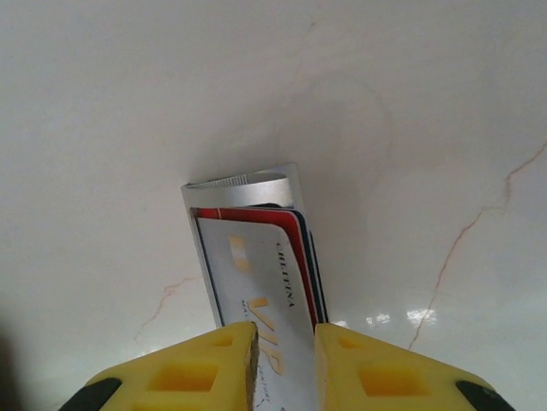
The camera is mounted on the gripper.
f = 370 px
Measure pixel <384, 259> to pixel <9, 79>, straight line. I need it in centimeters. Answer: About 16.1 centimeters, straight-line.
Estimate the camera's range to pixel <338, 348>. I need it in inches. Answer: I'd estimate 3.0 inches.
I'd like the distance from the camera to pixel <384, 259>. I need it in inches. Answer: 5.8 inches or so.
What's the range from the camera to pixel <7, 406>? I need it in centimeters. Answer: It's roughly 17.3 centimeters from the lens.
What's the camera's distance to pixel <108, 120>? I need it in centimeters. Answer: About 14.4 centimeters from the camera.
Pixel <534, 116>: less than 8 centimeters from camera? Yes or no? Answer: No.
